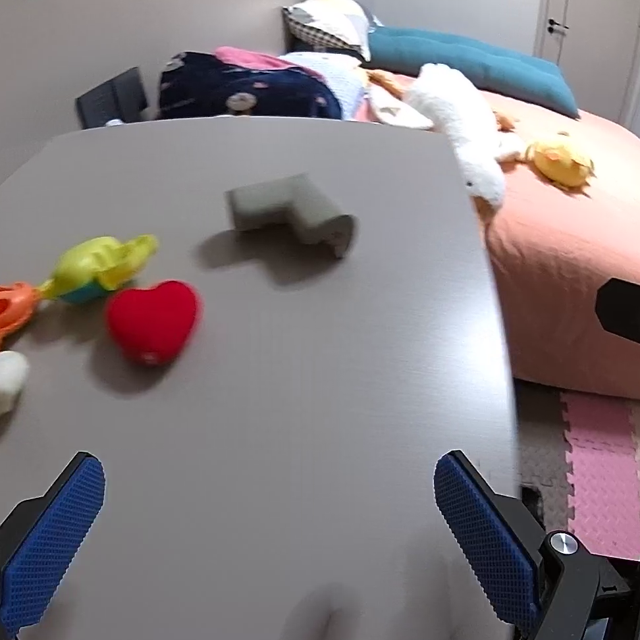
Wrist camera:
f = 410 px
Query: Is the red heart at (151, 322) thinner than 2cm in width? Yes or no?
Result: no
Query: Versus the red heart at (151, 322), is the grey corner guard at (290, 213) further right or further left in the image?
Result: right
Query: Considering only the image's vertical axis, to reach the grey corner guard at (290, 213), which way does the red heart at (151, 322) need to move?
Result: up
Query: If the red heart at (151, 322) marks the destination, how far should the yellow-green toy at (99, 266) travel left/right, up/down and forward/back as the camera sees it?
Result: right: 4.0cm, then down: 3.4cm, then back: 2.5cm
